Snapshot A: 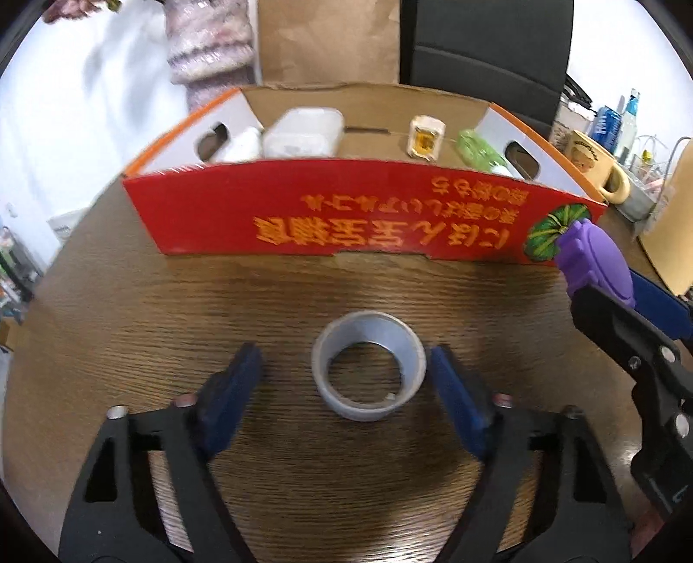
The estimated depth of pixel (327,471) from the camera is 0.090 m.
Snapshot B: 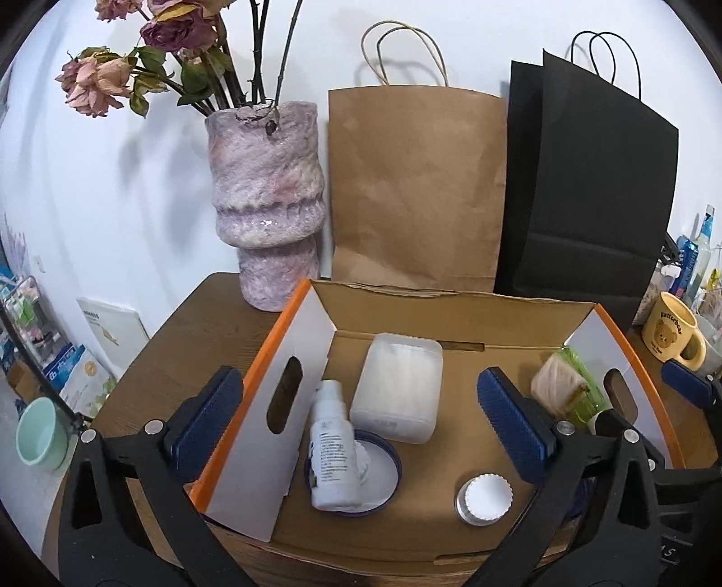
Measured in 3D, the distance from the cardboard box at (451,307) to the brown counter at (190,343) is 0.291 m.
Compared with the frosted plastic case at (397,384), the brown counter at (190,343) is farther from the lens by 0.080 m.
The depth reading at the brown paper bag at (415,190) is 0.280 m.
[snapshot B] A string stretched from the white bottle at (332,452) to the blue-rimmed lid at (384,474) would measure 0.051 m.
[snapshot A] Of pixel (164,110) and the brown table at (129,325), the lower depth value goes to the brown table at (129,325).
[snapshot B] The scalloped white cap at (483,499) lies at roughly 0.129 m from the camera.
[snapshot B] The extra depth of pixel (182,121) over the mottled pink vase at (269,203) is 0.066 m.
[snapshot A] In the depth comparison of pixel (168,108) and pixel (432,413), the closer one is pixel (432,413).
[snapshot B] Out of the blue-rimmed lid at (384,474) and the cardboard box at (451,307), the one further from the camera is the cardboard box.
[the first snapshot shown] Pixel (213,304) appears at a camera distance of 0.141 m.
